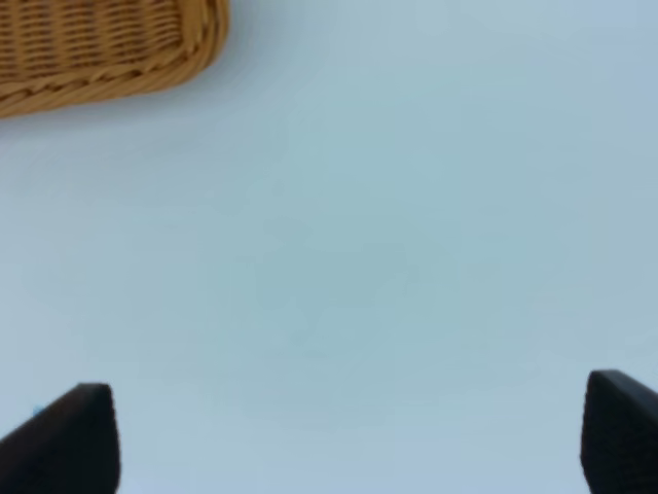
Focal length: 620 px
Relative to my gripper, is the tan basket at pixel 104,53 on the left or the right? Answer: left
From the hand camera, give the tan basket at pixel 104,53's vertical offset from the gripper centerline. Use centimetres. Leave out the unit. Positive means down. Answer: -4.1
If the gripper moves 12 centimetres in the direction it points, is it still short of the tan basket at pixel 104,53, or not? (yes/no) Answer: Yes.
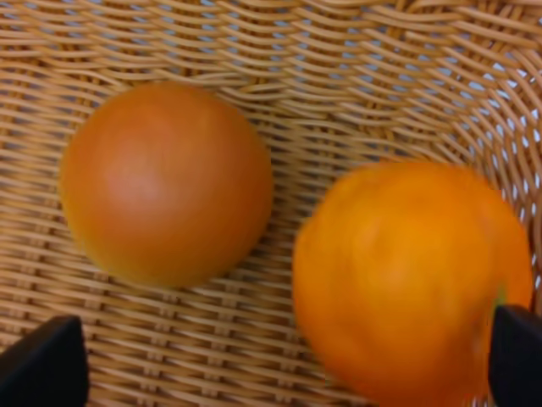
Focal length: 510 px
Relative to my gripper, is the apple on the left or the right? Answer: left
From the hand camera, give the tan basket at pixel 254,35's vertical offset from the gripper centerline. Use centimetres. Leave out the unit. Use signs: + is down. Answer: -6.0
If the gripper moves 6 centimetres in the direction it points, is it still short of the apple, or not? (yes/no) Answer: No.
